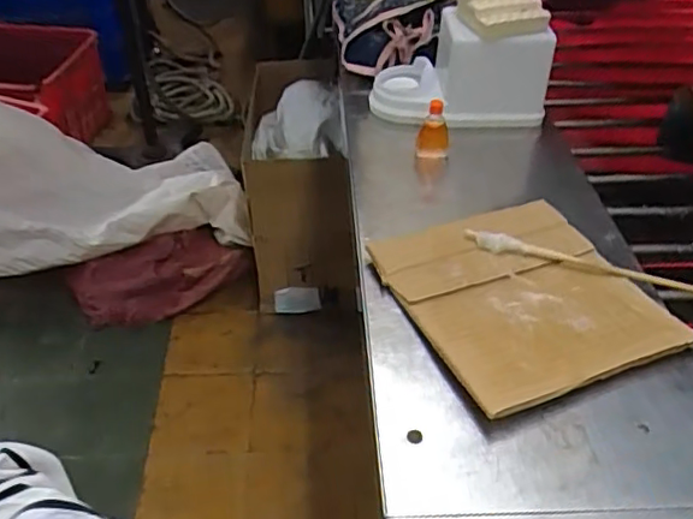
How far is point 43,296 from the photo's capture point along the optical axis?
164.5 cm

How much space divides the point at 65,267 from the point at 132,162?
1.550ft

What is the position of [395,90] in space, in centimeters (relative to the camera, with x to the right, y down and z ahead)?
(5.7, -19.8, 79.7)

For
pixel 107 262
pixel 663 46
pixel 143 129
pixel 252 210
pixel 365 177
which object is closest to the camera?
pixel 365 177

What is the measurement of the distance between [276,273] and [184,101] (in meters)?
1.178

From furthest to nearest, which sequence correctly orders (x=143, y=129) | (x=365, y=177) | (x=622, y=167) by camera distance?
(x=143, y=129) → (x=622, y=167) → (x=365, y=177)

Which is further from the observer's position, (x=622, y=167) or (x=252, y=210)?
(x=252, y=210)

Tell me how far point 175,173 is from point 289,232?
54.2cm

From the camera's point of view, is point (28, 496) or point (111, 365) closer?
point (28, 496)

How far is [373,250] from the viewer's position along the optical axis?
0.582m

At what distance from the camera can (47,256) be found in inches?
63.05

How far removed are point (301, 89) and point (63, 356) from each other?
84.1 centimetres

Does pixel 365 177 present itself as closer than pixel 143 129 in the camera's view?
Yes

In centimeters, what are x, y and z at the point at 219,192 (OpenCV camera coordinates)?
(-32.1, -16.8, 169.4)

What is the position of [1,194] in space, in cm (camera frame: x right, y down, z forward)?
(-83.3, -15.8, 159.9)

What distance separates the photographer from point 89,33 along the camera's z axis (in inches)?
84.33

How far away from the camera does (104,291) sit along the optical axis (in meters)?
1.624

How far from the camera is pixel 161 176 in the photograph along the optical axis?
1874mm

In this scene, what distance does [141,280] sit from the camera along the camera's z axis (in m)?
1.654

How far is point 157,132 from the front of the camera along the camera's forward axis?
2.308 meters

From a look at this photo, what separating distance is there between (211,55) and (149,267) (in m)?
1.269

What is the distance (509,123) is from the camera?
30.27 inches

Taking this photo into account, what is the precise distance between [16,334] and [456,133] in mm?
1346
